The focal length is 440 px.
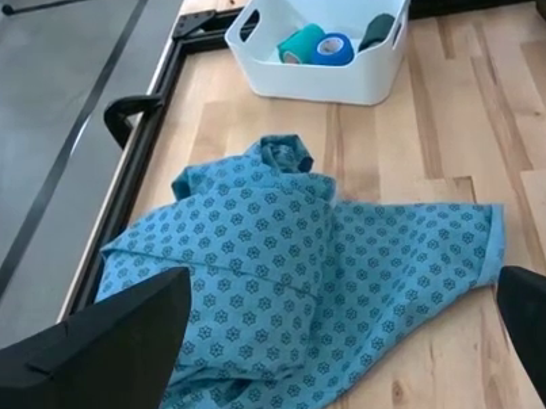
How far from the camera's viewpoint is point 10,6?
312.1 cm

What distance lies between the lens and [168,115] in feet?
1.880

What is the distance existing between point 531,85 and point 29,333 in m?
1.561

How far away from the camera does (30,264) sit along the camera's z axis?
164.2cm

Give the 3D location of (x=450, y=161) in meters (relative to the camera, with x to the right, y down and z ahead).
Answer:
(0.174, -0.042, 0.417)

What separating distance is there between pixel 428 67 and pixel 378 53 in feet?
0.320

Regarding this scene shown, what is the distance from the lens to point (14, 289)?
159.0 cm

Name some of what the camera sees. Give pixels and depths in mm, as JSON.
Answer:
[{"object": "teal-green roll", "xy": [302, 46], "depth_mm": 515}, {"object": "small white bin", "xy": [324, 79], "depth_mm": 483}, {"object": "blue roll", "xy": [336, 50], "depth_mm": 486}]

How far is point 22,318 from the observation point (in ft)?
4.926

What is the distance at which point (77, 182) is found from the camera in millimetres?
1853

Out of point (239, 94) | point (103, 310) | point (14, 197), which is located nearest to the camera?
point (103, 310)

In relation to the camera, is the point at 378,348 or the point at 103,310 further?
the point at 378,348

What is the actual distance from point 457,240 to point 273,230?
14.7 centimetres

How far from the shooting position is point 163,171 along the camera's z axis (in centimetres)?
51.2

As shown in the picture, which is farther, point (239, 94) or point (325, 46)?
point (239, 94)

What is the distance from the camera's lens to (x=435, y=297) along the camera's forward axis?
1.036 ft

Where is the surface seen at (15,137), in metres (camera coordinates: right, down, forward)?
(-1.216, -0.318, 2.170)

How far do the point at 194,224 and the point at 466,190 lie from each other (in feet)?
0.808
